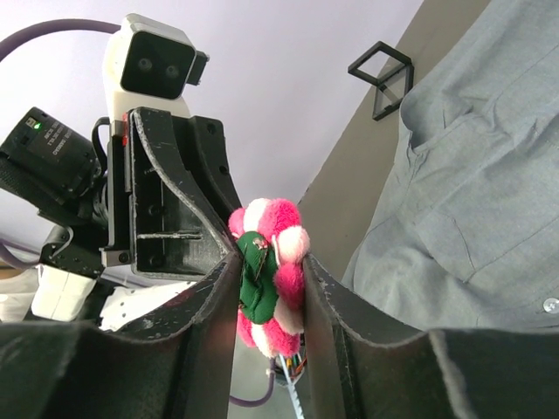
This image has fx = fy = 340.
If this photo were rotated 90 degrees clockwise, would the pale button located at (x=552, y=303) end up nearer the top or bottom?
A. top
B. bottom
B
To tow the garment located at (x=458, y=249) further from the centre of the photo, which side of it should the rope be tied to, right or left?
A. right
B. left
A
